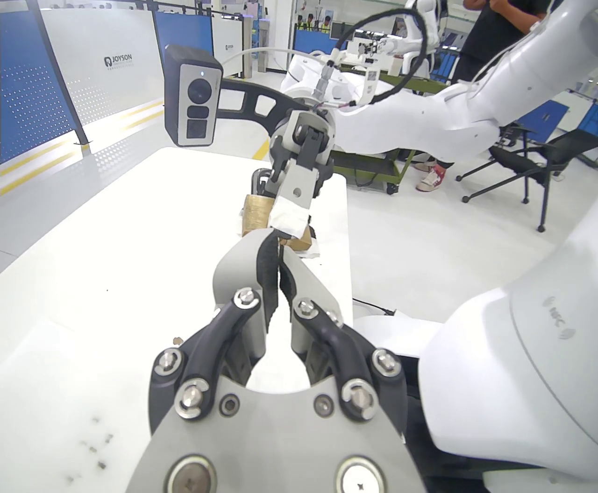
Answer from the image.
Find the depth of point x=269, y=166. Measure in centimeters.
67.2 centimeters
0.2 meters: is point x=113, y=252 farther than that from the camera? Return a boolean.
true
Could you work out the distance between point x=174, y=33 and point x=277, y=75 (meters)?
2.534 meters
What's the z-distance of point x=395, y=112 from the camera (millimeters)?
300 millimeters
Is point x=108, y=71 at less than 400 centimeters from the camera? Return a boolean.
true
